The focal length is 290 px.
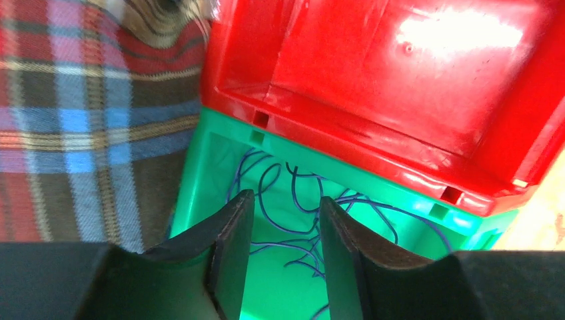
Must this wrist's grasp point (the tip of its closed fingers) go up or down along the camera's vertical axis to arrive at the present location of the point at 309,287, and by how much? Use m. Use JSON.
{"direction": "down", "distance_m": 0.071}

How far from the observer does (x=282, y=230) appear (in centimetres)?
23.0

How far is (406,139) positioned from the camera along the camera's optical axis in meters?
0.186

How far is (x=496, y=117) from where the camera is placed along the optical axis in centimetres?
17.3

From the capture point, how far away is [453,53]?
171 mm

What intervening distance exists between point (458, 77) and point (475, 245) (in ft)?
0.328

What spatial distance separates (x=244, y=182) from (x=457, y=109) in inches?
6.17

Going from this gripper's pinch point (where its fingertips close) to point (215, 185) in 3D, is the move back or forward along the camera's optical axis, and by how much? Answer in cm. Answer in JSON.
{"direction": "forward", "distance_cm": 2.9}

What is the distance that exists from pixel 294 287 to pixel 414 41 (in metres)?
0.180

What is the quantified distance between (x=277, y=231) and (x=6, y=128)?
0.590 feet

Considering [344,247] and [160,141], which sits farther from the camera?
[160,141]

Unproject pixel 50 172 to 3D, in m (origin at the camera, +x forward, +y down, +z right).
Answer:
(0.094, 0.003, -0.078)

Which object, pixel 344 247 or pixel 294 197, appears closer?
pixel 344 247

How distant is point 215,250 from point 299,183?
14.6 centimetres

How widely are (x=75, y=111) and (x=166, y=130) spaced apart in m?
0.031

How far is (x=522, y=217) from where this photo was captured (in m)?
0.191

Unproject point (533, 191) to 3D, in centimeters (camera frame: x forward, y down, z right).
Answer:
(14.8, 1.5, 12.8)

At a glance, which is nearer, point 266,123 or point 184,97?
point 184,97

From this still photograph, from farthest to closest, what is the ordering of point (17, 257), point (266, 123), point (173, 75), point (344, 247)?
point (266, 123) → point (173, 75) → point (344, 247) → point (17, 257)

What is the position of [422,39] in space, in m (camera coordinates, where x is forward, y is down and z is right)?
(0.173, -0.075, 0.082)

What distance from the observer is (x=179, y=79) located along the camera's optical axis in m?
0.110

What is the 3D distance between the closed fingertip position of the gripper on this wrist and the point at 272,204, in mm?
82

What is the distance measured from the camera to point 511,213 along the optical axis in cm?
15.2

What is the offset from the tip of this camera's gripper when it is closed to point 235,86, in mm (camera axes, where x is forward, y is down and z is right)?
(1, -59, -27)

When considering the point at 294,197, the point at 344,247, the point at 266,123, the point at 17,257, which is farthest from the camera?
the point at 294,197

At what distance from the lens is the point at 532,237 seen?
0.632 ft

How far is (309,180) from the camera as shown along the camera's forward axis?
0.709 ft
